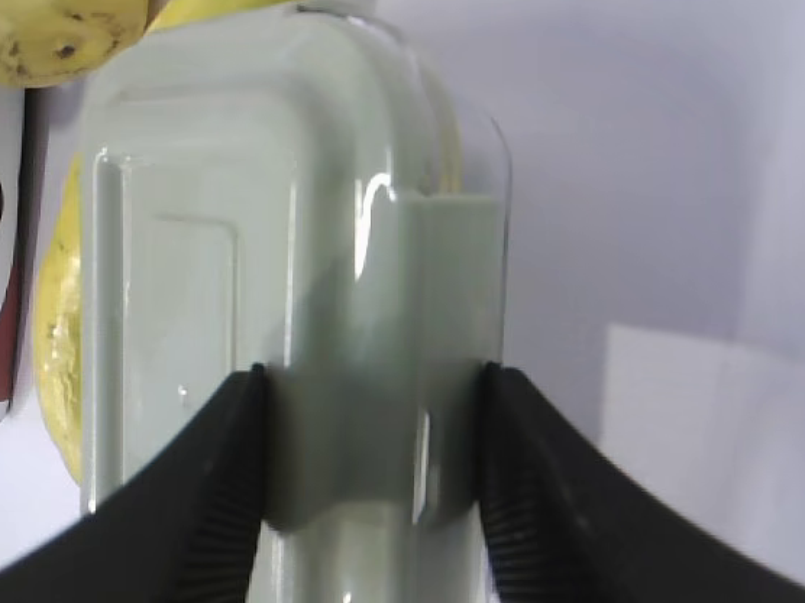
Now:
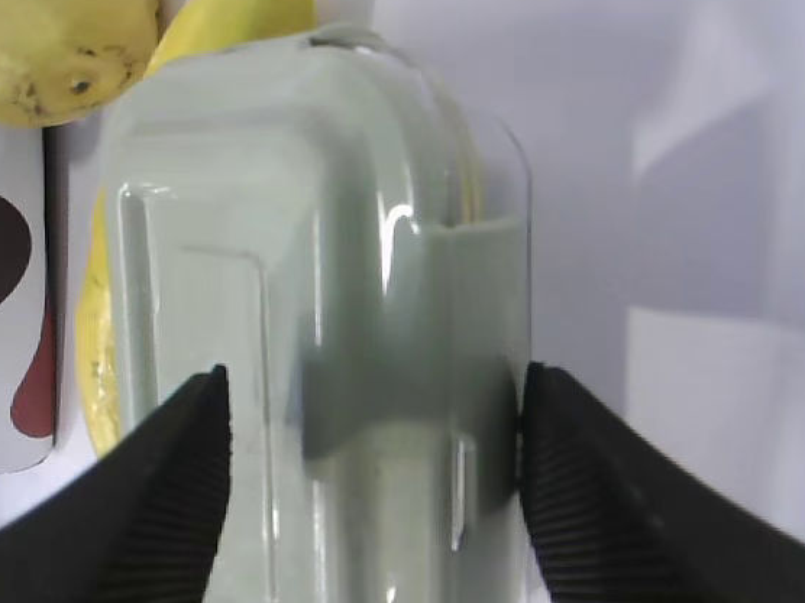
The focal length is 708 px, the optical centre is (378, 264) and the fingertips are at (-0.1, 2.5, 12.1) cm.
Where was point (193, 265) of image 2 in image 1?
[166, 233]
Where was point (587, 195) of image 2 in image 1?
[568, 199]
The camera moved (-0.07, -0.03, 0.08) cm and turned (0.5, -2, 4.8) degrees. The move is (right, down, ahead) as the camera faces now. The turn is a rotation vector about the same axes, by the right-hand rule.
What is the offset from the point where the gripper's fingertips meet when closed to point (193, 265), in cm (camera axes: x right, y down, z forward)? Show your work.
Same point in image 1: (166, 233)
Lens distortion: small
Corrected for the turn = (166, 233) rotated by (-0.5, 2, -4.8) degrees = (191, 256)
Parallax in y = 256 - 265 = -9 px, too small to triangulate
Estimated depth ~ 13.0 cm
Right of the camera = (x - centre x) * depth / focal length = (193 - 378) * 13.0 / 708 = -3.4 cm
Down from the camera = (y - centre y) * depth / focal length = (265 - 264) * 13.0 / 708 = 0.0 cm
Offset = (right, down, depth) - fingertips = (-3.4, 0.0, 13.0) - (-0.1, 2.5, 12.1) = (-3.3, -2.5, 0.9) cm
Between the fingers? no
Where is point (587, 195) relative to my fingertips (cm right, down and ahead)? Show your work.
Same point in image 1: (568, 199)
Lens distortion: small
Corrected for the turn = (568, 199) rotated by (-0.5, 2, -4.8) degrees = (589, 188)
Parallax in y = 188 - 195 = -7 px, too small to triangulate
Estimated depth ~ 14.5 cm
Right of the camera = (x - centre x) * depth / focal length = (587 - 378) * 14.5 / 708 = 4.3 cm
Down from the camera = (y - centre y) * depth / focal length = (195 - 264) * 14.5 / 708 = -1.4 cm
Offset = (right, down, depth) - fingertips = (4.3, -1.4, 14.5) - (-0.1, 2.5, 12.1) = (4.4, -3.9, 2.4) cm
Between the fingers? no
